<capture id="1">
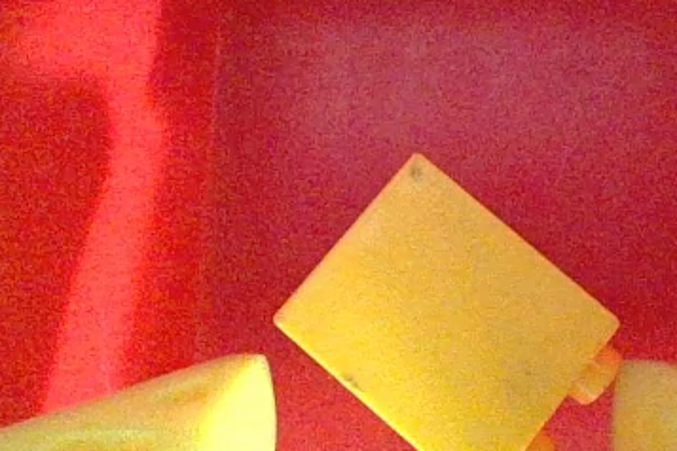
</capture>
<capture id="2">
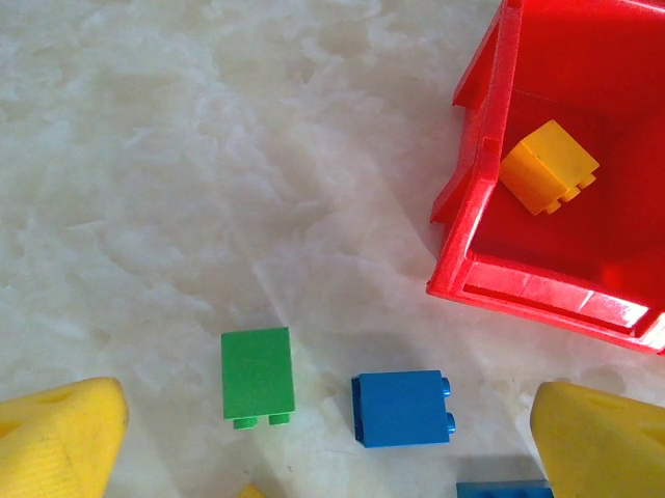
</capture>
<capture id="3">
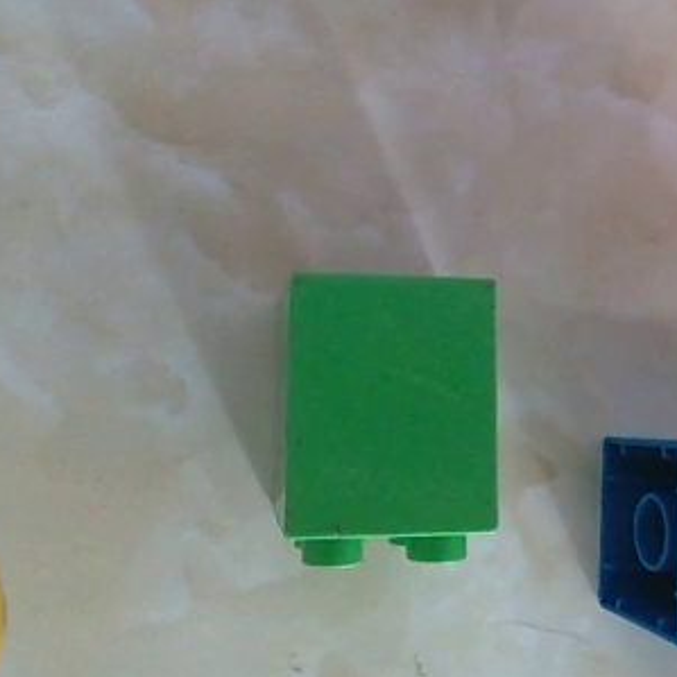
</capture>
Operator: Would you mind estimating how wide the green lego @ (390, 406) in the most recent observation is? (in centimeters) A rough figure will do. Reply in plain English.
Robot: That'd be about 3 cm.
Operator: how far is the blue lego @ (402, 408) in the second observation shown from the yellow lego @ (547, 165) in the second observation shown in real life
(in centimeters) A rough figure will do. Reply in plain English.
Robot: I get 15 cm.
